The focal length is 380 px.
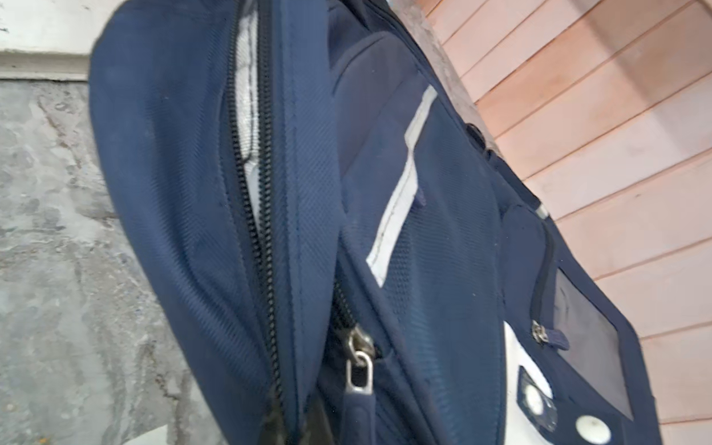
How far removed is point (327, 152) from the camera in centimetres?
10.2

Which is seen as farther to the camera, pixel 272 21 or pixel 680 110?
pixel 680 110

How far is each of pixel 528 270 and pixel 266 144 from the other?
269 millimetres

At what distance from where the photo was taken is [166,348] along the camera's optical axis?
17.9 cm

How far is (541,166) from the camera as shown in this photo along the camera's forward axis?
57.1 centimetres

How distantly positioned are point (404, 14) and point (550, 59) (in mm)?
212

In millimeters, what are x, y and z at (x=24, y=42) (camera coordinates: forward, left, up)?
(175, 178, 91)

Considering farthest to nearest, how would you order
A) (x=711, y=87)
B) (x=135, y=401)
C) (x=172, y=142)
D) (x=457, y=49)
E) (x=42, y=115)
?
1. (x=457, y=49)
2. (x=711, y=87)
3. (x=42, y=115)
4. (x=135, y=401)
5. (x=172, y=142)

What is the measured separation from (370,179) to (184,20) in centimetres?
9.2

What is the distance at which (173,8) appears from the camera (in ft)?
0.428

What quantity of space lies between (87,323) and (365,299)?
0.448 feet

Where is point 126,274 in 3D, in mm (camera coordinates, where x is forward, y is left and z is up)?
(181, 118, -25)

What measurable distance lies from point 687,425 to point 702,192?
8.97 inches

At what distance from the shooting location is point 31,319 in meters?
0.148

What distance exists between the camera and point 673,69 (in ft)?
1.591

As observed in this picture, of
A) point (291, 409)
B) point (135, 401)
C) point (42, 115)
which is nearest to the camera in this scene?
point (291, 409)

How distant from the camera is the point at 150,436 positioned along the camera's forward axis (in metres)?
0.162

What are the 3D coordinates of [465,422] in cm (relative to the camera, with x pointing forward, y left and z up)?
(15.6, -3.8, -6.9)

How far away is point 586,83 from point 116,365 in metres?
0.590

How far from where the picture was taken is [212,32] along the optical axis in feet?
0.425

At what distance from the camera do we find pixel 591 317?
35.1 cm

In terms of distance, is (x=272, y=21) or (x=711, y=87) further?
(x=711, y=87)

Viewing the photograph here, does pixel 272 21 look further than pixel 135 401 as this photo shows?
No
